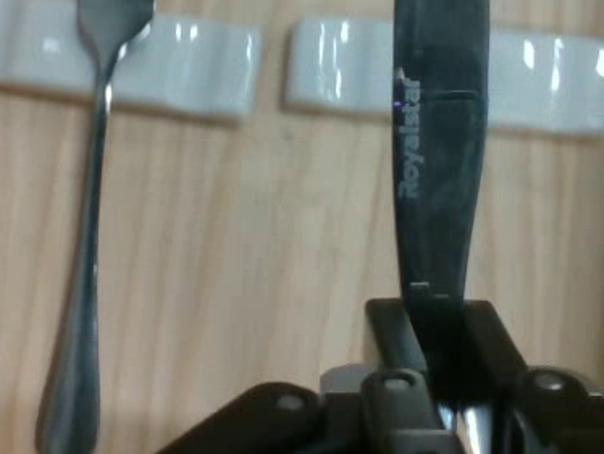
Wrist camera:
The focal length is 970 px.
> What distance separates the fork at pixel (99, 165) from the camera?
I'd estimate 35.2cm.
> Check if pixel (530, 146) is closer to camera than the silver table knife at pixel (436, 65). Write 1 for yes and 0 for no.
0
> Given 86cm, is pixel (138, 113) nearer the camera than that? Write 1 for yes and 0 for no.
1
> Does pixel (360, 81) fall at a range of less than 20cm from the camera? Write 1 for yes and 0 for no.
0
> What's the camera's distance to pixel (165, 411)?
About 34.7cm.
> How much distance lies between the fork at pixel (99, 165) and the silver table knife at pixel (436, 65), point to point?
I'd say 20.2cm.
